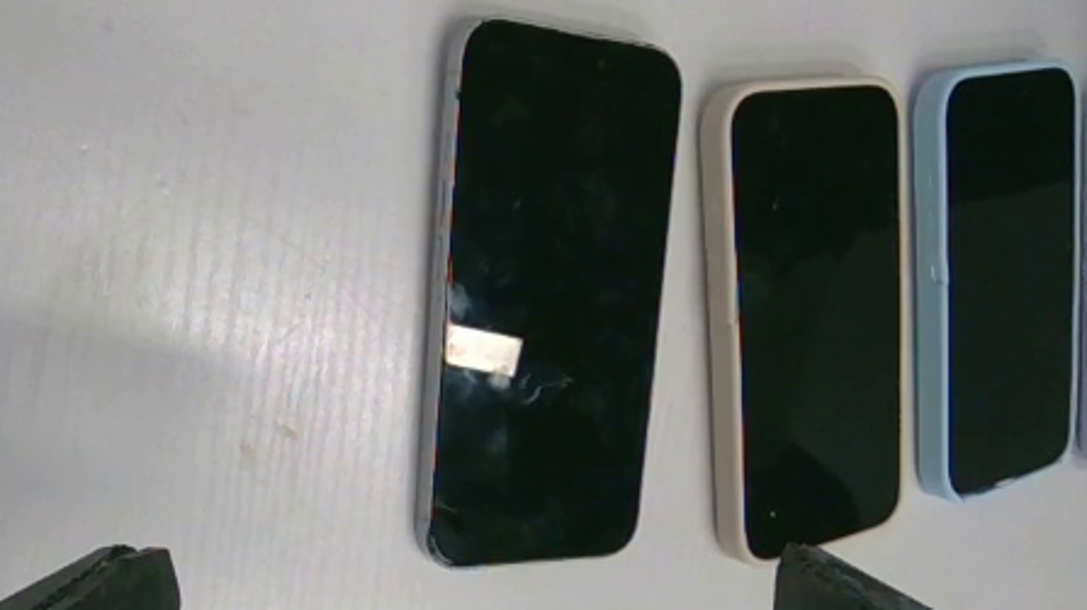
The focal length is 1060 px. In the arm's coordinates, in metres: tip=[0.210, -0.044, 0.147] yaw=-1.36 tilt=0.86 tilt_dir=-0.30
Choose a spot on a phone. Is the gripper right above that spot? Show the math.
Phone: at (565, 100)
Spot straight below the gripper: (218, 442)
Gap right in the image ~ 0.092 m
Gap up in the image ~ 0.087 m
Image right, in the arm's axes = (cos(yaw), sin(yaw)) = (cos(-1.36), sin(-1.36)) = (0.209, -0.978)
Image up, in the arm's axes = (-sin(yaw), cos(yaw)) = (0.978, 0.209)
Move = gap right * image right + gap up * image up = 0.092 * (0.209, -0.978) + 0.087 * (0.978, 0.209) = (0.104, -0.072) m
Goal = tip + move = (0.210, -0.044) + (0.104, -0.072) = (0.314, -0.116) m
Length of the move = sqrt(0.104**2 + (-0.072)**2) = 0.126 m
Lined up (within 0.02 m)? 0.126 >= 0.02, so no
